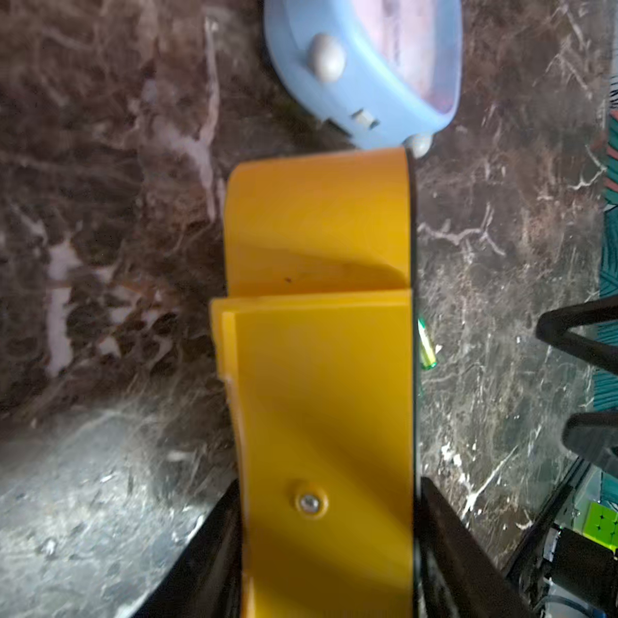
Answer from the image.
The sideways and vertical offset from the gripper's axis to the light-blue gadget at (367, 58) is 1.3cm right and 10.4cm up.
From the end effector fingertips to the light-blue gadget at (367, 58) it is 13.2cm.
